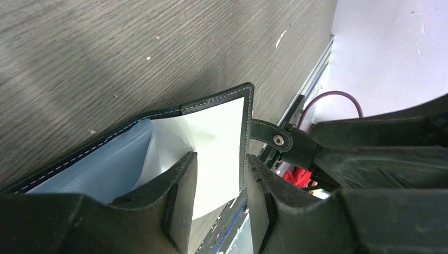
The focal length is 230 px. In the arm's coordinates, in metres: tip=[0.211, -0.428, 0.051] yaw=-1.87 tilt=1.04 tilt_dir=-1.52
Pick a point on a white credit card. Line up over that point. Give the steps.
White credit card: pixel (211, 132)
Going straight down, the gripper lands at: (204, 149)
Gap right in the image ≈ 0.007 m
Gap up in the image ≈ 0.011 m
Image right, in the arm's axes = (cos(yaw), sin(yaw)) = (cos(-1.87), sin(-1.87)) = (-0.295, -0.956)
Image up, in the arm's axes = (-sin(yaw), cos(yaw)) = (0.956, -0.295)
Move = gap right * image right + gap up * image up = 0.007 * (-0.295, -0.956) + 0.011 * (0.956, -0.295) = (0.008, -0.010) m
Goal = tip + move = (0.211, -0.428) + (0.008, -0.010) = (0.219, -0.438) m
Distance to move = sqrt(0.008^2 + (-0.010)^2) = 0.013 m
Lined up before the move (within 0.02 m)? 0.013 < 0.02, so yes
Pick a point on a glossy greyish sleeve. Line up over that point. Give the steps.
Glossy greyish sleeve: pixel (105, 164)
Going straight down, the gripper lands at: (204, 149)
Gap right in the image ≈ -0.061 m
Gap up in the image ≈ 0.028 m (measured parallel to the ground, though from here the point appears below the landing spot)
Image right, in the arm's axes = (cos(yaw), sin(yaw)) = (cos(-1.87), sin(-1.87)) = (-0.295, -0.956)
Image up, in the arm's axes = (-sin(yaw), cos(yaw)) = (0.956, -0.295)
Move = gap right * image right + gap up * image up = -0.061 * (-0.295, -0.956) + 0.028 * (0.956, -0.295) = (0.045, 0.050) m
Goal = tip + move = (0.211, -0.428) + (0.045, 0.050) = (0.256, -0.378) m
Distance to move = sqrt(0.045^2 + 0.050^2) = 0.067 m
Lined up before the move (within 0.02 m)? 0.067 >= 0.02, so no
